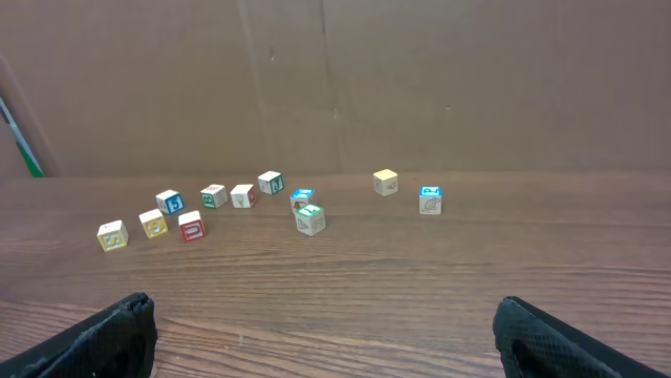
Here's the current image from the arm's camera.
Width-wise, the green-faced cube seen at (310, 216) comes in at 3.8 centimeters.
The depth at the green-faced cube seen at (310, 216) is 45.8 centimeters.
